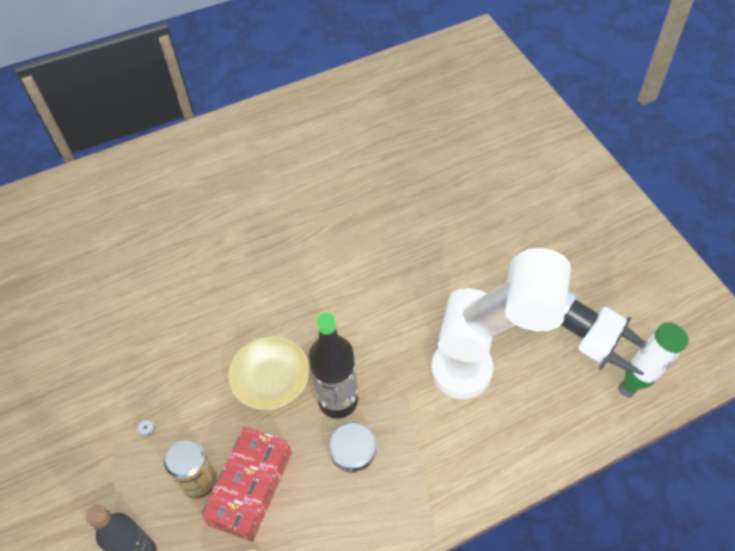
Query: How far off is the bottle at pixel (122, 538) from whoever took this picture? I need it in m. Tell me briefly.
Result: The depth is 1.22 m.
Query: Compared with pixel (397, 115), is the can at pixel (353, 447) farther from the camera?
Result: No
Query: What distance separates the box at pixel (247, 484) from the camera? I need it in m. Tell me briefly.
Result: 1.35 m, roughly.
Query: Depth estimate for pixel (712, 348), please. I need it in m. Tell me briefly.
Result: Around 1.53 m.
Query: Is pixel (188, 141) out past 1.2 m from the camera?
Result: Yes
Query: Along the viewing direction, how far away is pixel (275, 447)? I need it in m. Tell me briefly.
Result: 1.39 m.
